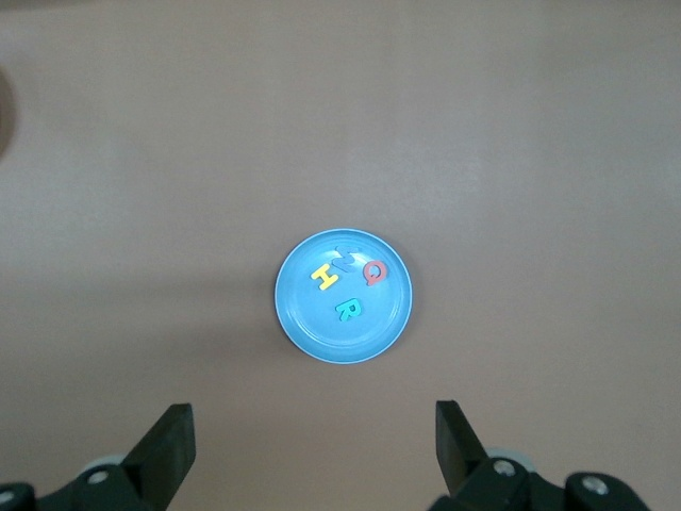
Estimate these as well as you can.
The distance between the camera and the surface at column 18, row 308 comes out to 62.2cm.
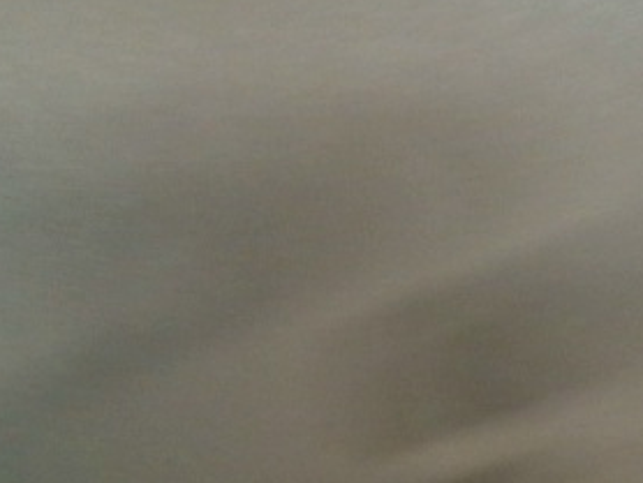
The distance between the camera and the surface at column 440, row 262 comes out to 19.8cm.
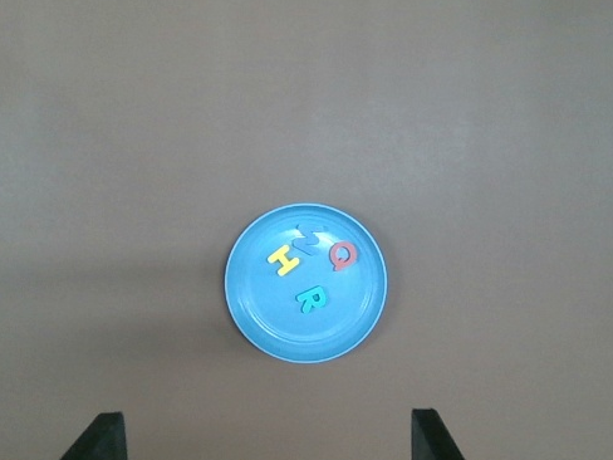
The distance between the camera and the surface at column 161, row 138 comes out to 60.6cm.
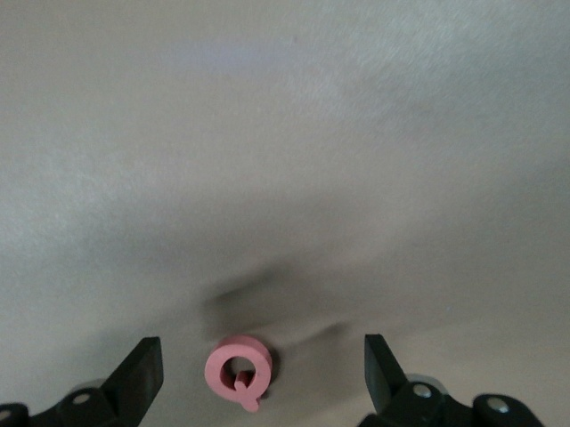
The distance between the camera and the surface at column 254, row 372 comes out to 18.0cm.
